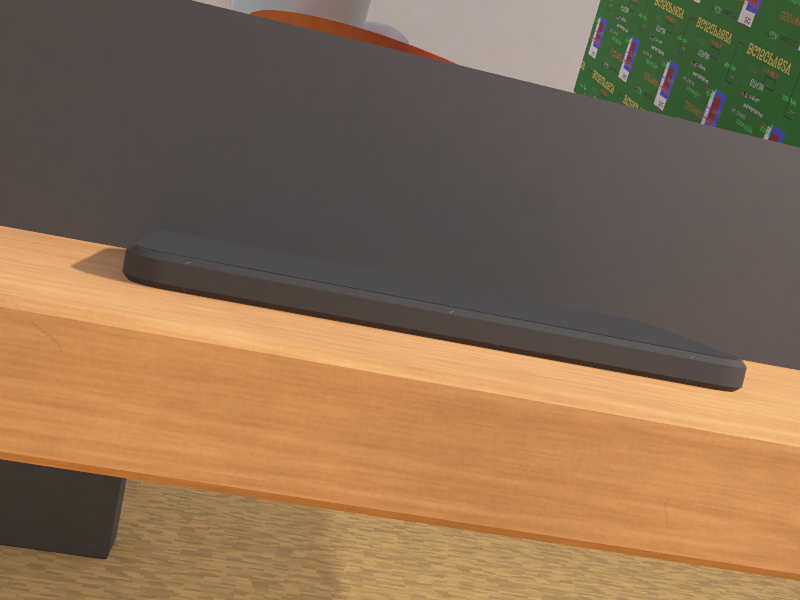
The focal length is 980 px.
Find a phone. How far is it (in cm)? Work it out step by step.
Location: (424, 309)
Opposite edges: (125, 252), (745, 365)
Size in pixels = sqrt((745 - 125)^2 + (365 - 252)^2) = 630 px
True size: about 15.0 cm
Distance = focal length * true size / size in pixels = 980 * 15.0 / 630 = 23.3 cm
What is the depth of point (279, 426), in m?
0.179
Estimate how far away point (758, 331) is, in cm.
34.1
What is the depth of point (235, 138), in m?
0.295
